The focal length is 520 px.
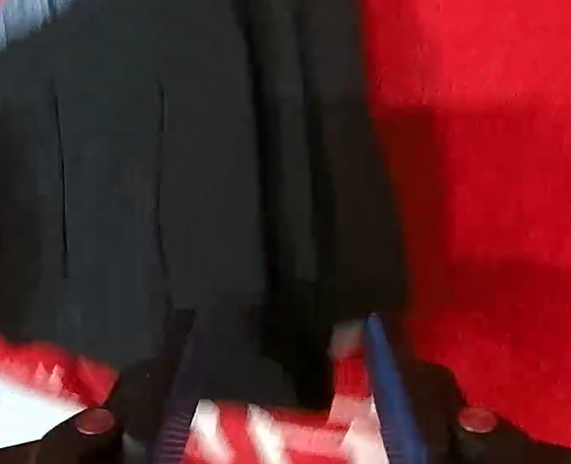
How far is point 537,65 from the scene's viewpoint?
14.2cm

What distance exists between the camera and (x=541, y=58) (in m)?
0.141

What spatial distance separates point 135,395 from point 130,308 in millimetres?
98

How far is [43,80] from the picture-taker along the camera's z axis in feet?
0.646

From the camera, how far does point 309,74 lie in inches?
5.56

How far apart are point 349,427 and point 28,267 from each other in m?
0.169

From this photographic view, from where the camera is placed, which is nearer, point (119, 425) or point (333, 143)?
point (119, 425)

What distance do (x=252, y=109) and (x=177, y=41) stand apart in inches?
1.32

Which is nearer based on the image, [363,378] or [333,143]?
[333,143]

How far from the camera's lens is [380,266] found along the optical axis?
0.507ft

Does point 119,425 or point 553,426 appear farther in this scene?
point 553,426

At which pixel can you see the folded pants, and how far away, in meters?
[171,142], 0.152 meters

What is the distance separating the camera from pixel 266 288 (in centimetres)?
14.1

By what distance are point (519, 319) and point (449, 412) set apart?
0.092 m

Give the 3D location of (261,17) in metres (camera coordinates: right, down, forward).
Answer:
(-0.007, -0.061, 0.138)

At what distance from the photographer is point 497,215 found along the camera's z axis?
15.8 centimetres

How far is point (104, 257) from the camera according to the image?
0.614ft

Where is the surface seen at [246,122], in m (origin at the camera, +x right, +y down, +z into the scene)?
(-0.011, -0.029, 0.136)
